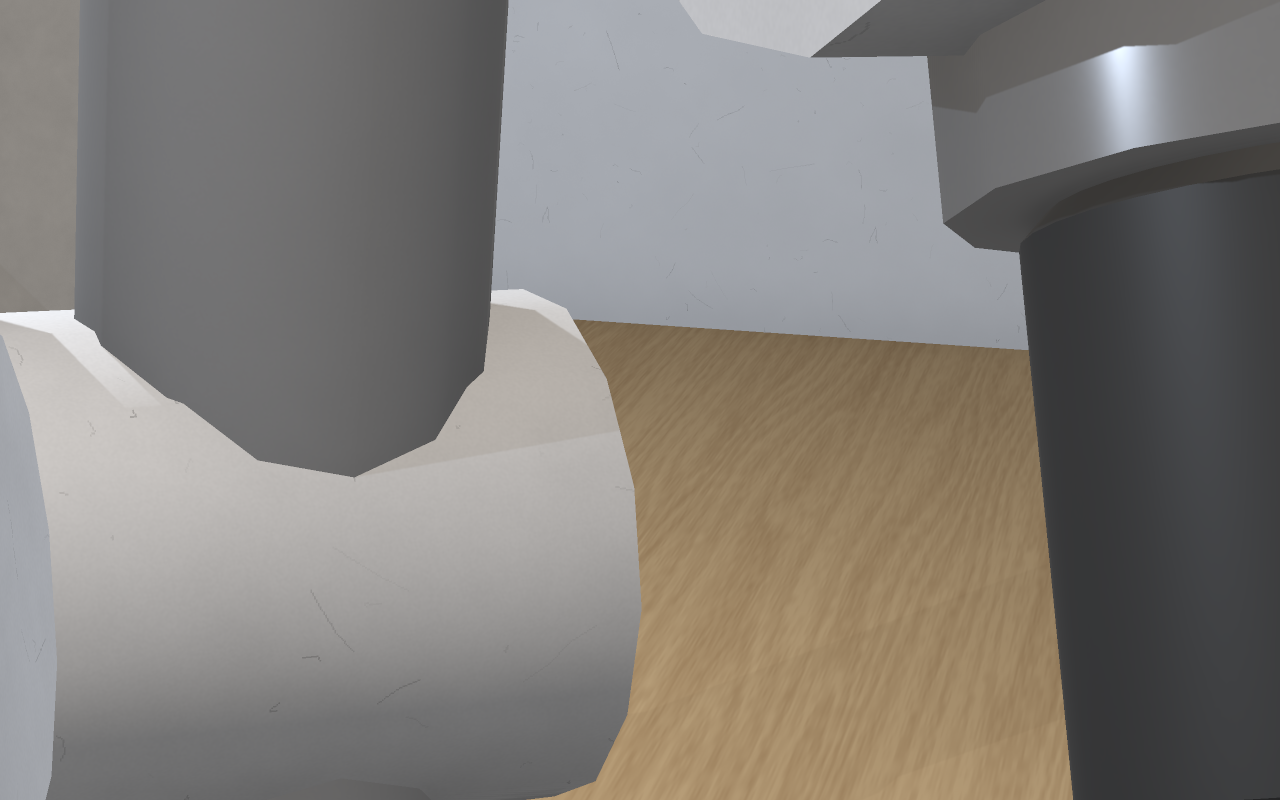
Find the distance between the point at x=1171, y=616 and the camera. Round it. Don't use digits.
twenty-nine centimetres

Find the distance between the point at x=259, y=198 and the camera. Round it. Don't use digits.
fifty-eight centimetres

Find the distance between the point at x=237, y=235 and the camera. Round it. Don't use digits.
fifty-eight centimetres

